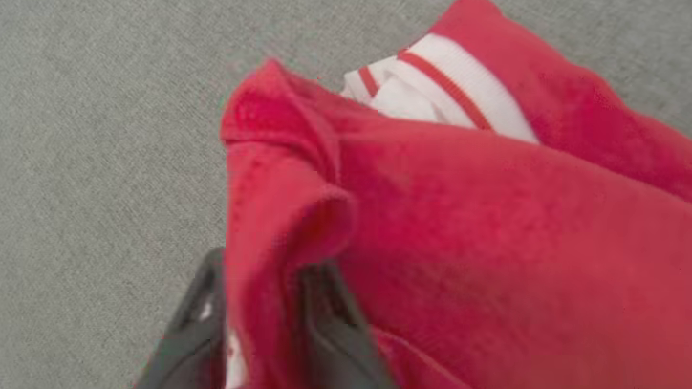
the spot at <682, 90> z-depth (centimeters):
14.6
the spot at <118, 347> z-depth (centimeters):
17.4
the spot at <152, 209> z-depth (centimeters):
17.8
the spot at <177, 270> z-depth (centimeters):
17.0
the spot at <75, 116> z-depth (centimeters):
19.8
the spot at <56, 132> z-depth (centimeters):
20.0
